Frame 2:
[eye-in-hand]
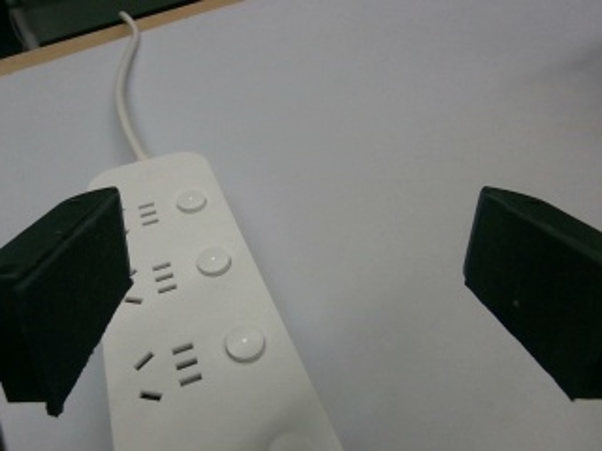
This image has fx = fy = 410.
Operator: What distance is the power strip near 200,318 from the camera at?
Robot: Close to 159 mm.
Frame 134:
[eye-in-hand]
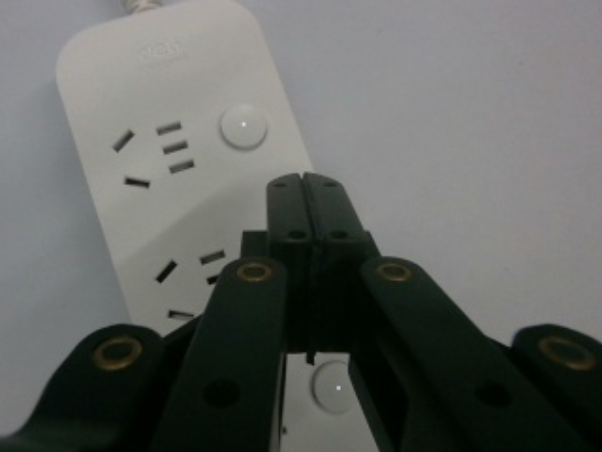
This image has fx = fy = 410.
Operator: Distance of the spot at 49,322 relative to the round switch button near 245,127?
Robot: Best guess: 100 mm.
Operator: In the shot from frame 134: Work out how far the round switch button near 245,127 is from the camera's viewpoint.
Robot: 129 mm or so.
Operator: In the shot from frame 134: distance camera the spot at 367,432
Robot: It's 124 mm away.
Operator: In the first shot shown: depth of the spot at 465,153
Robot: 287 mm from the camera.
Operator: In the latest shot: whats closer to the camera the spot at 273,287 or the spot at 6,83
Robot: The spot at 273,287, I think.
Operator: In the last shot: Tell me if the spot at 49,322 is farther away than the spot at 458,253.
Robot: no
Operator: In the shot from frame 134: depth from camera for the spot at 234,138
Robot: Roughly 128 mm.
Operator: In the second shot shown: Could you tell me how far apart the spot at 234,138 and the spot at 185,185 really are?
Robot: Just about 21 mm.
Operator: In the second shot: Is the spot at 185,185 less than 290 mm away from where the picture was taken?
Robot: yes
